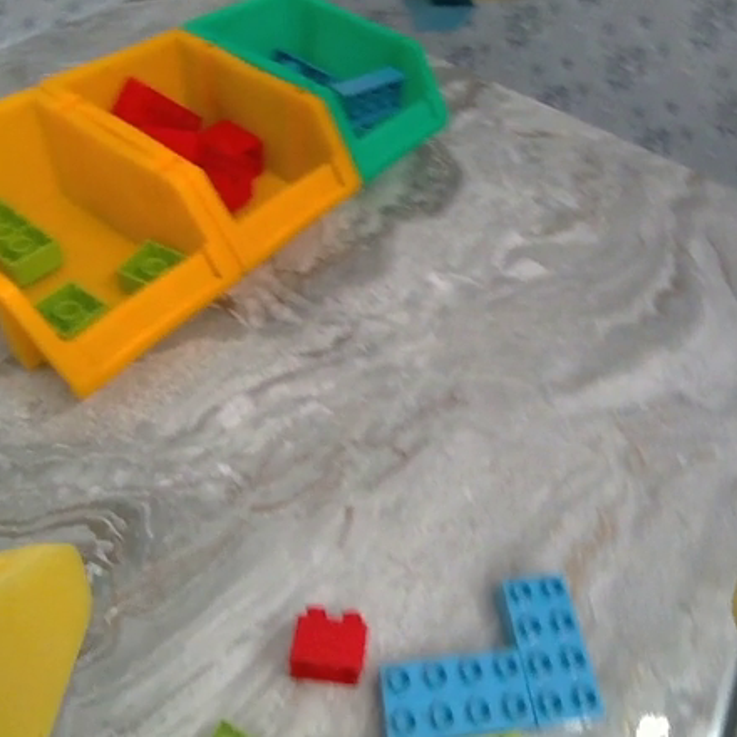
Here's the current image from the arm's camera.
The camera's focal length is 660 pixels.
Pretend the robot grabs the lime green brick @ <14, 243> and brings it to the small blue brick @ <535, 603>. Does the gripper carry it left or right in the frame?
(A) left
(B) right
B
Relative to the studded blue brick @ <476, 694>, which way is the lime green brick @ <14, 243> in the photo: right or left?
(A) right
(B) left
B
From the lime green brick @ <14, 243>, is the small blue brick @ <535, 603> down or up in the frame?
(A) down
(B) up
A
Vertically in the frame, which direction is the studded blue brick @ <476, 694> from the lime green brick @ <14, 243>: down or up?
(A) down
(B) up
A
